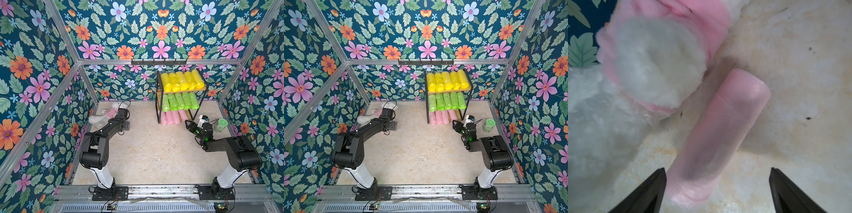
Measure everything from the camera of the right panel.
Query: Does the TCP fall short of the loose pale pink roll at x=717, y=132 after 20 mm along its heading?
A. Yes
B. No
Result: A.
